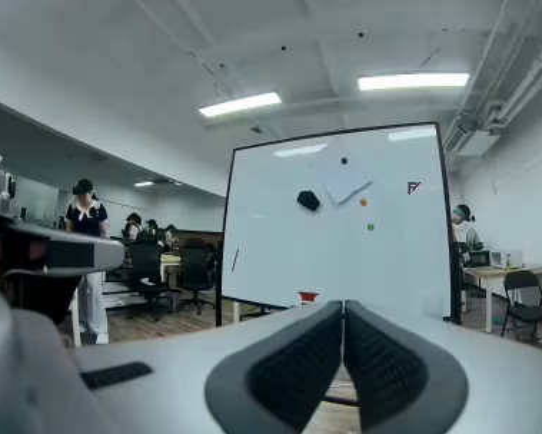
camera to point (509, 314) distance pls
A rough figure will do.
~48 in
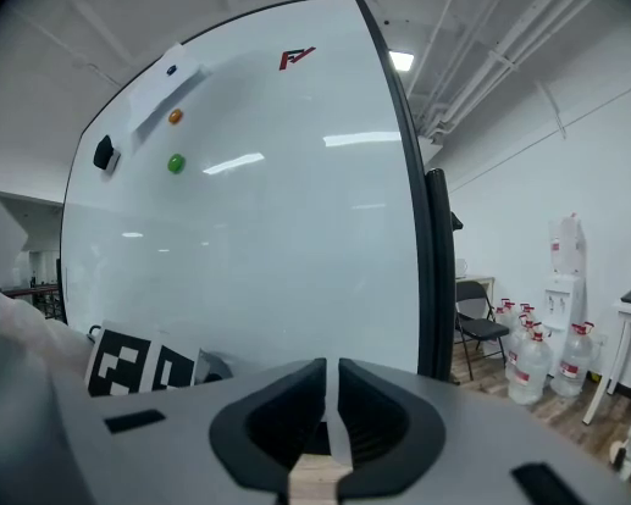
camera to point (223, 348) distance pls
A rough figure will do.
~9 in
